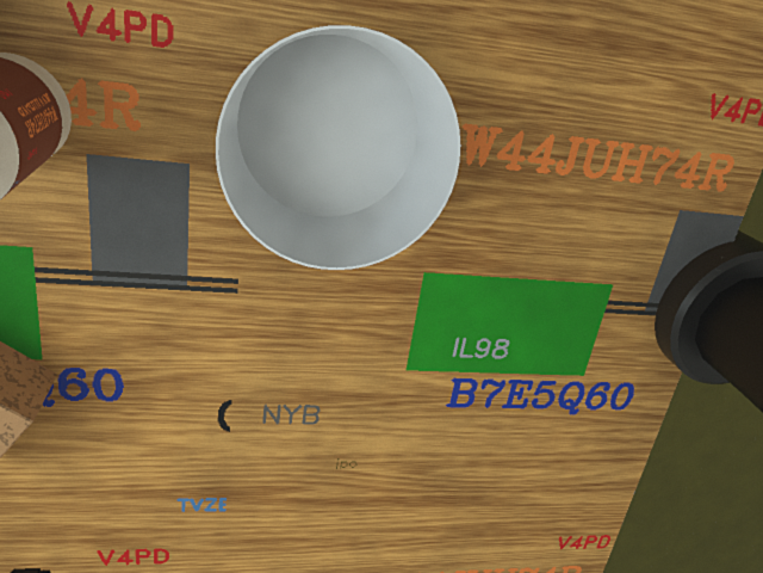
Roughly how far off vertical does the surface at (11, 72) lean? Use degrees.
0
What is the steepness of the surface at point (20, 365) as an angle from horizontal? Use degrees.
90
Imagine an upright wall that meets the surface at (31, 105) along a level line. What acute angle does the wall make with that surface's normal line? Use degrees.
90
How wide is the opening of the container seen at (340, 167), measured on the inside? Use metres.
0.10
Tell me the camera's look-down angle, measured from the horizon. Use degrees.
63
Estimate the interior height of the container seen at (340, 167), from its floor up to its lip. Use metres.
0.05
